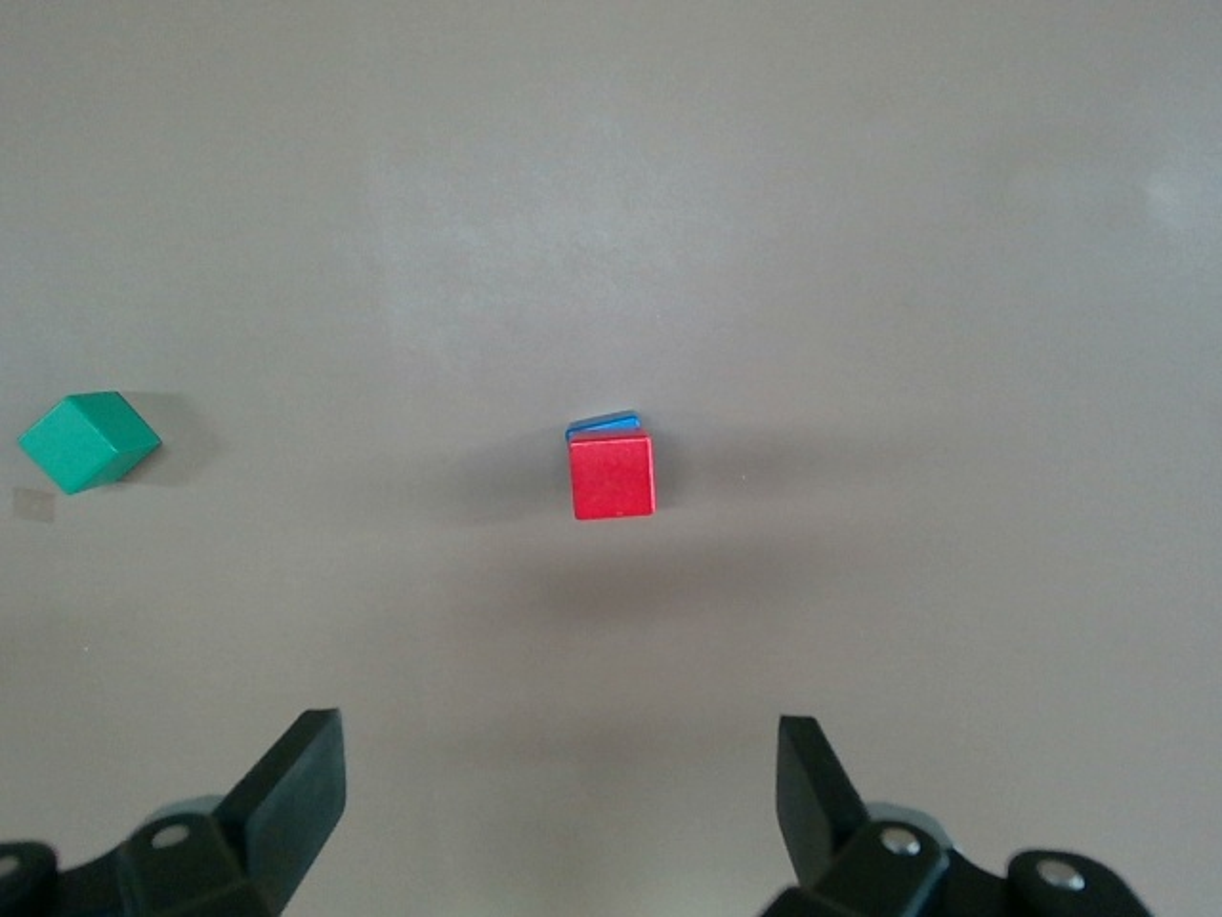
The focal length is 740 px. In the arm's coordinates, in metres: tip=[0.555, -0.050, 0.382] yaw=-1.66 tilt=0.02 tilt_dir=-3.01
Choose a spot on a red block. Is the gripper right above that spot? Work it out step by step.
Red block: at (608, 463)
Spot straight below the gripper: (591, 496)
Error right in the image ≈ 0.011 m
Error up in the image ≈ 0.020 m
Image right, in the arm's axes = (cos(yaw), sin(yaw)) = (cos(-1.66), sin(-1.66)) = (-0.089, -0.996)
Image up, in the arm's axes = (-sin(yaw), cos(yaw)) = (0.996, -0.089)
Move = error right * image right + error up * image up = 0.011 * (-0.089, -0.996) + 0.020 * (0.996, -0.089) = (0.019, -0.013) m
Goal = tip + move = (0.555, -0.050) + (0.019, -0.013) = (0.574, -0.063) m
Distance to move = sqrt(0.019^2 + (-0.013)^2) = 0.023 m
Lined up (within 0.02 m)? 0.023 >= 0.02, so no
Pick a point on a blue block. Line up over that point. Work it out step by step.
Blue block: at (625, 419)
Spot straight below the gripper: (591, 496)
Error right in the image ≈ 0.022 m
Error up in the image ≈ 0.042 m
Image right, in the arm's axes = (cos(yaw), sin(yaw)) = (cos(-1.66), sin(-1.66)) = (-0.089, -0.996)
Image up, in the arm's axes = (-sin(yaw), cos(yaw)) = (0.996, -0.089)
Move = error right * image right + error up * image up = 0.022 * (-0.089, -0.996) + 0.042 * (0.996, -0.089) = (0.040, -0.026) m
Goal = tip + move = (0.555, -0.050) + (0.040, -0.026) = (0.595, -0.076) m
Distance to move = sqrt(0.040^2 + (-0.026)^2) = 0.048 m
Lined up to begin with (within 0.02 m)? 0.048 >= 0.02, so no
